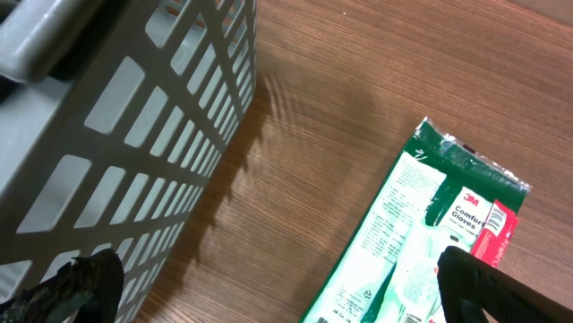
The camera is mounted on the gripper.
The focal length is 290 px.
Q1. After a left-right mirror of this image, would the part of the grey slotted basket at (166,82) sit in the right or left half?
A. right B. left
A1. A. right

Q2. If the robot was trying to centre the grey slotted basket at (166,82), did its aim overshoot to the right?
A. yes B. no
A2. A. yes

